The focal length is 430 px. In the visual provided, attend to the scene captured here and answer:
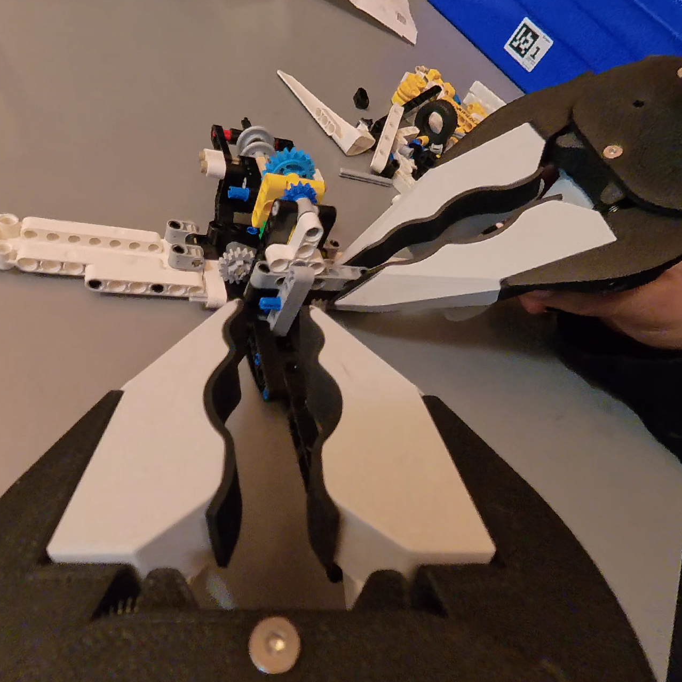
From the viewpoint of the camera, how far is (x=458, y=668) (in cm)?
5.0

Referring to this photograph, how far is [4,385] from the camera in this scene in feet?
0.439

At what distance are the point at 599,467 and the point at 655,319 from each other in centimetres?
8.6

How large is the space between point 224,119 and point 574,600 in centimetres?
28.1

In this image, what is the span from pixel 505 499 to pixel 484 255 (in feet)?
0.387

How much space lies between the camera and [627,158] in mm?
174

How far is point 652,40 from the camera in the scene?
42.0 centimetres

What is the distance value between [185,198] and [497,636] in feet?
0.711

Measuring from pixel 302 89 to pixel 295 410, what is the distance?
0.249m

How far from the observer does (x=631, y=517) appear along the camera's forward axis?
245mm

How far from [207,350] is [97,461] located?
1.58 inches

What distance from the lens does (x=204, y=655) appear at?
1.83 inches

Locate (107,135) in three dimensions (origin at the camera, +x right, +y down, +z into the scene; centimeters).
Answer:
(-12.2, -10.7, 21.0)

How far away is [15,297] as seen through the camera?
150mm

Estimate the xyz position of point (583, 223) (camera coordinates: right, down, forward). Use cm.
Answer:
(8.6, -4.3, 17.3)

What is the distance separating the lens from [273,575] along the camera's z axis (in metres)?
0.147

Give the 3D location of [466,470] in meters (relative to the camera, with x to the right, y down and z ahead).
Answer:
(0.022, 0.023, 0.081)

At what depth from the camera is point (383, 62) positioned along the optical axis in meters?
0.395
